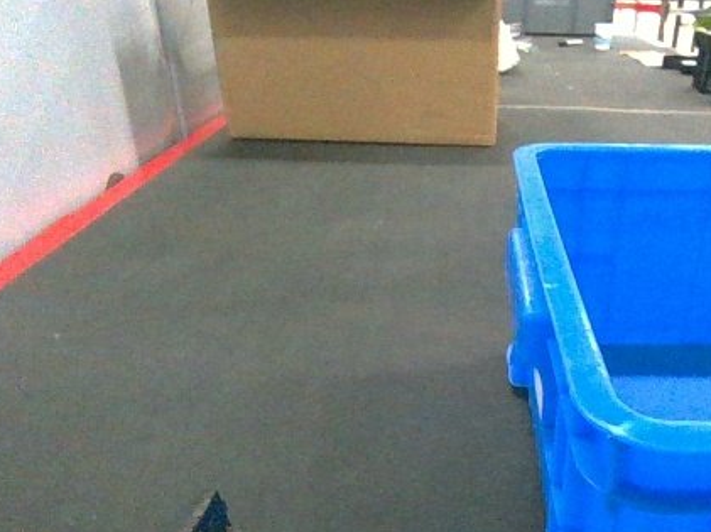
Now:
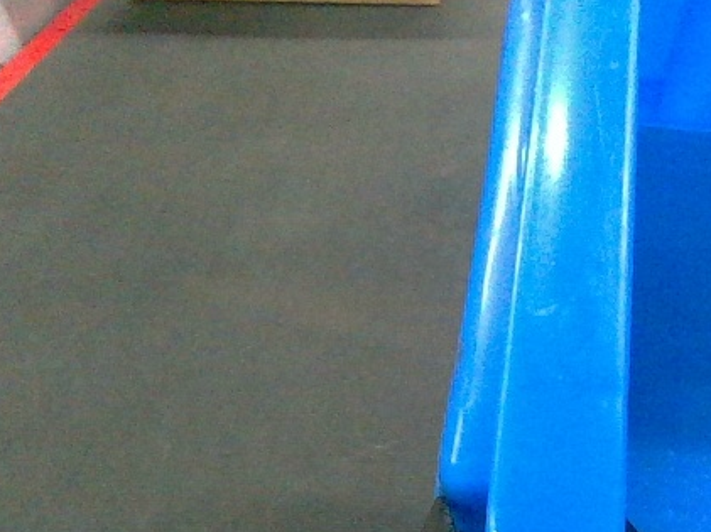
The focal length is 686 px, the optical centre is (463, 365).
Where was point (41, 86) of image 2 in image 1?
[162, 188]
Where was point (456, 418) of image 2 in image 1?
moved
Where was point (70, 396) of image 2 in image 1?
[220, 374]
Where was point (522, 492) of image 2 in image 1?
moved
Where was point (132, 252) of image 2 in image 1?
[259, 287]
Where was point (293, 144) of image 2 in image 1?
[387, 225]
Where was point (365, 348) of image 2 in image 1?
[481, 348]
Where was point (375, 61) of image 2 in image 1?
[447, 178]
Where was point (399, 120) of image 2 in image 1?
[476, 213]
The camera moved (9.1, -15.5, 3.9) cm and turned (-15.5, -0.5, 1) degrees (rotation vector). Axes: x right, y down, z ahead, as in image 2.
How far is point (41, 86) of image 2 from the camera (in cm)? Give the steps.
Match in image 1: (162, 188)
Lens distortion: small
Corrected for the turn = (162, 188) rotated by (15.5, 0.5, -1) degrees = (130, -23)
Shift in y = -23 - 86 = -109 px
Pixels from centre = -23 - 365 = -388 px
Depth = (focal length * move down - pixels from centre * move ahead) / shift = (686 * (-15.5) - (-388) * 3.9) / (-109) = (-10633 - (-1513.2)) / (-109) = -9119.8 / (-109) = 83.7 cm
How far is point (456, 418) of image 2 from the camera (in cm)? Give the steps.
Match in image 1: it moved, so can't triangulate
Depth ~ 8.3 cm
